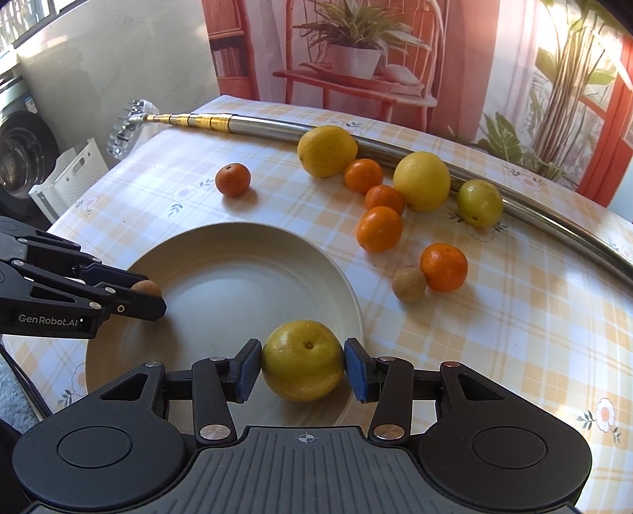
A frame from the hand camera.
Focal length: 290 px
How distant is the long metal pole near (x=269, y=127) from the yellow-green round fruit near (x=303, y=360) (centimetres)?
32.8 centimetres
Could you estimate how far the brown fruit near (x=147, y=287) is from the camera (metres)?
0.190 metres
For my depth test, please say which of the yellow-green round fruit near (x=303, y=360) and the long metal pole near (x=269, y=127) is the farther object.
The long metal pole
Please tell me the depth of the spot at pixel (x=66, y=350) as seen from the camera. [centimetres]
20.0 centimetres
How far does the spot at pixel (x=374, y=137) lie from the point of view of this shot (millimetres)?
365 millimetres
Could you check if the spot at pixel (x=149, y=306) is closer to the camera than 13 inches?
Yes
